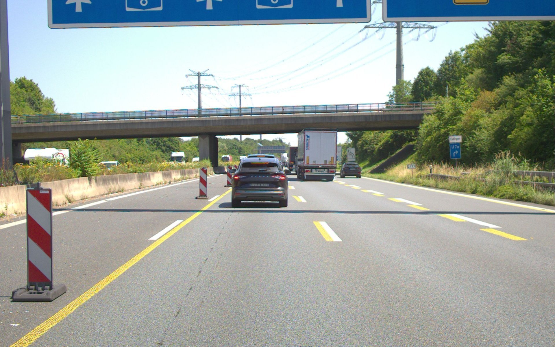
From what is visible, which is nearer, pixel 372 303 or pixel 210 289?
pixel 372 303

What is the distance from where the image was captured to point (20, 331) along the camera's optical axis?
881 cm

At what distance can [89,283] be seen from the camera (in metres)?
12.2

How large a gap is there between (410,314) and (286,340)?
189 centimetres

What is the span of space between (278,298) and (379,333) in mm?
2327

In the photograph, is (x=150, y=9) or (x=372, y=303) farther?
(x=150, y=9)

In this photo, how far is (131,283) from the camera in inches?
481

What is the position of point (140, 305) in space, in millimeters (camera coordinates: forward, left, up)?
(10468, 1428, -1418)

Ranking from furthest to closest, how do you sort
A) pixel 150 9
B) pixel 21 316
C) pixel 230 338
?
1. pixel 150 9
2. pixel 21 316
3. pixel 230 338

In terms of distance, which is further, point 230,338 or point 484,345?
point 230,338

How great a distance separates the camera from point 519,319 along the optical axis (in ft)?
32.0

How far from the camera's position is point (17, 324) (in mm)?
9165

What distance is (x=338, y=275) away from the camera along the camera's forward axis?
1311 cm

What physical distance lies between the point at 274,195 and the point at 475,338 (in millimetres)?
22460

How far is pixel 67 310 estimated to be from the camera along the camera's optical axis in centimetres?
1001

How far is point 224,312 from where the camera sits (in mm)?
9925

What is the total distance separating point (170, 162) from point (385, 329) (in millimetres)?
56079

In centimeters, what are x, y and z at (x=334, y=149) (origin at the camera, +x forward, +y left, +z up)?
(7530, -443, 157)

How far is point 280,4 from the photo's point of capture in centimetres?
2847

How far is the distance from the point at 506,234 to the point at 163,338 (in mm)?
13710

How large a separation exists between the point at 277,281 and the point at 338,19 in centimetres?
1719

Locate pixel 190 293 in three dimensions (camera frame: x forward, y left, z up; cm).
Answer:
(1128, 98, -140)

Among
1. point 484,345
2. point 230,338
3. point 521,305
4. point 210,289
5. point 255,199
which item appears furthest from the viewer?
point 255,199
